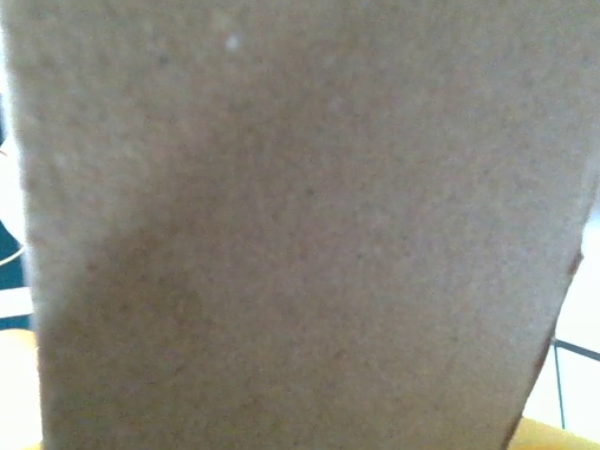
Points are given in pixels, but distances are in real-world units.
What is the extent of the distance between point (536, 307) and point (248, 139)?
0.142ft

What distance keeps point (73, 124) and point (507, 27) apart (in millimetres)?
47

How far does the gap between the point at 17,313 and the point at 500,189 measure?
0.835 m

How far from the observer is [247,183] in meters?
0.050

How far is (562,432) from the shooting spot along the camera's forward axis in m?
0.070

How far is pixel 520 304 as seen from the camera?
0.197ft

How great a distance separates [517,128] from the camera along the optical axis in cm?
5.5

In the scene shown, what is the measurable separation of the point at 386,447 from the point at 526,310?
26 millimetres

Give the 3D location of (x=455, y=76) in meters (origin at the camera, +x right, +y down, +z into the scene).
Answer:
(0.017, -0.016, 0.053)

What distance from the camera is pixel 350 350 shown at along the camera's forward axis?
0.056m

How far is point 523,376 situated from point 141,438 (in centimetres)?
5.1

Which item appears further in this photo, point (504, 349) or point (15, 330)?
point (15, 330)

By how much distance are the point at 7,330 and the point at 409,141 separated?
84.3cm

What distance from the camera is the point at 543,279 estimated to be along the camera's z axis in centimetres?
6.0

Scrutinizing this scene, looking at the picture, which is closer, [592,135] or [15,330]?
[592,135]

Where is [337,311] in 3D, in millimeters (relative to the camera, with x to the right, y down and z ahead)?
(4, 10, 55)

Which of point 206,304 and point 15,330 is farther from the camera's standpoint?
point 15,330

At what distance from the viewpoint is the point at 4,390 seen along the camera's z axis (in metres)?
0.719

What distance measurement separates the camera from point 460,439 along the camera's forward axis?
0.061m

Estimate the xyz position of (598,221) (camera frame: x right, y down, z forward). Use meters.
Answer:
(0.112, -0.001, 0.177)

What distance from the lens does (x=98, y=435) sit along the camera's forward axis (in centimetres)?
5.0
